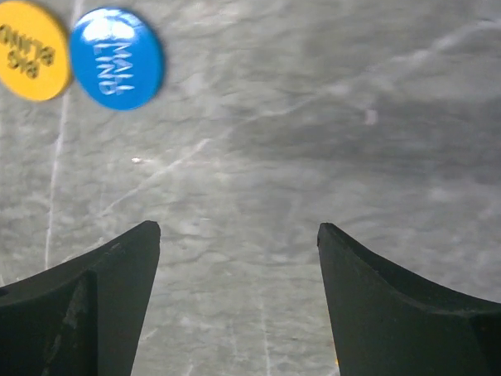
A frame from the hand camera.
**Question:** Is the yellow disc located at column 26, row 37 on the left or right of the gripper as seen in the photo? Reply in plain English.
**Answer:** Aligning the TCP with the yellow disc located at column 26, row 37 requires a shift to the left.

**Question:** I need the approach-axis distance from the fingertips to the blue disc located at column 116, row 47. Roughly is fine. Reply in plain English.
**Answer:** The forward distance from the fingertips along the tool axis to the blue disc located at column 116, row 47 is 8 centimeters.

**Question:** Please tell me the depth of the yellow disc located at column 26, row 37 as seen from the camera. Roughly is fine. Reply in plain English.
**Answer:** The yellow disc located at column 26, row 37 appears at a camera distance of 19 centimeters.

**Question:** Does reaching the blue disc located at column 116, row 47 mean moving the hand left or right? Reply in plain English.
**Answer:** In the photo, the blue disc located at column 116, row 47 is found to the left of the gripper.

